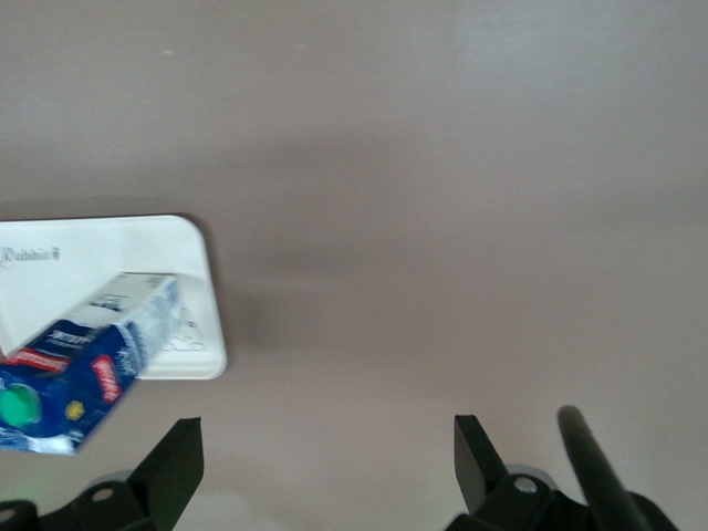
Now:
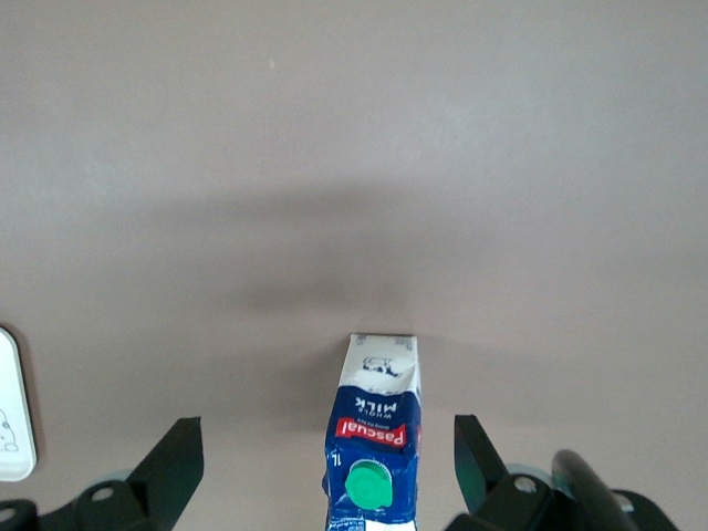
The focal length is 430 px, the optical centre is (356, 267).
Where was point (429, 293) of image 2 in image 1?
[689, 136]
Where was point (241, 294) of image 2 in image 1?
[464, 155]
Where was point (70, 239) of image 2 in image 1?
[261, 104]
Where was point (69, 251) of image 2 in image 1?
[259, 120]
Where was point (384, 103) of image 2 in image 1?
out of view
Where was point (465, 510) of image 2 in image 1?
on the gripper
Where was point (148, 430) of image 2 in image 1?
[346, 319]
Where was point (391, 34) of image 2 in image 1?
out of view
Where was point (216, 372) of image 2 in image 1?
[427, 248]
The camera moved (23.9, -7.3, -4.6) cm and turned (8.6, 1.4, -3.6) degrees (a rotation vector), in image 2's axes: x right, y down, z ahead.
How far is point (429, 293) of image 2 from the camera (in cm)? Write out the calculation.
Same point in image 1: (689, 136)
Lens distortion: small
With the camera's turn undone = (689, 136) rotated by (-8.6, -1.4, 3.6) degrees = (668, 225)
Shift in x = 668 − 429 = 239 px
Pixels from centre = 668 − 356 = 312 px
Depth = (focal length × move right − pixels from centre × move ahead) / shift = (430 × 23.9 − 312 × (-4.6)) / 239 = (10277 − (-1435.2)) / 239 = 11712.2 / 239 = 49.0 cm
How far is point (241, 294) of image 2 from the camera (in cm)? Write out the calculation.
Same point in image 1: (464, 155)
Lens distortion: small
With the camera's turn undone = (464, 155) rotated by (-8.6, -1.4, 3.6) degrees = (455, 229)
Shift in x = 455 − 241 = 214 px
Pixels from centre = 455 − 356 = 99 px
Depth = (focal length × move right − pixels from centre × move ahead) / shift = (430 × 23.9 − 99 × (-4.6)) / 214 = (10277 − (-455.4)) / 214 = 10732.4 / 214 = 50.2 cm
